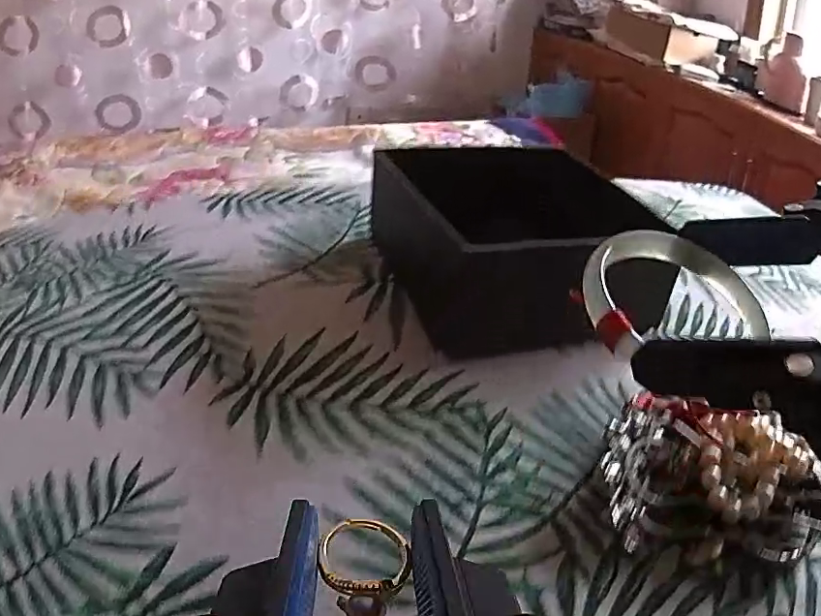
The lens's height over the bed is 164 millimeters.
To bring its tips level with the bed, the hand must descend 54 millimeters.
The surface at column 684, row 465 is 23 millimeters above the bed.
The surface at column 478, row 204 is 24 millimeters above the bed.
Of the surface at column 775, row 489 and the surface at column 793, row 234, the surface at column 775, row 489 is lower.
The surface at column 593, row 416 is 0 millimeters above the bed.
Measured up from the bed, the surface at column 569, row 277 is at 41 millimeters.
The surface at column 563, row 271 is 45 millimeters above the bed.
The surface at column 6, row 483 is 0 millimeters above the bed.
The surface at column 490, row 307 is 30 millimeters above the bed.
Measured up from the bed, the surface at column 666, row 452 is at 24 millimeters.
